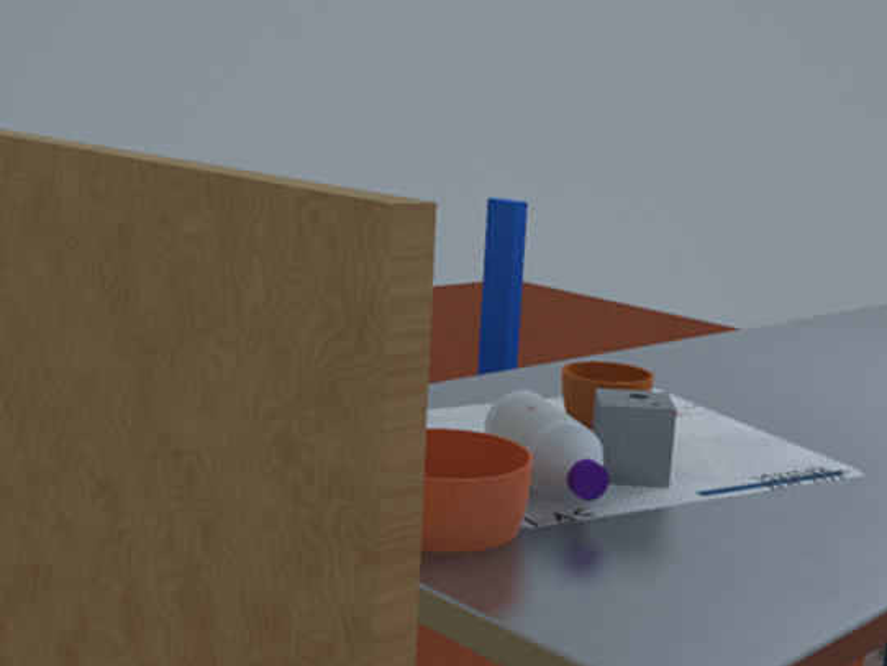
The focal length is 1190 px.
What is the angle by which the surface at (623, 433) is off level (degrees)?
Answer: 90
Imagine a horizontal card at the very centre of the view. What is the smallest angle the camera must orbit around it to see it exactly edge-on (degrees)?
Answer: 12
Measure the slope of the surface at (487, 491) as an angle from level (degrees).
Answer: 89
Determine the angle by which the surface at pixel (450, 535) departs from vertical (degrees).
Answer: 11
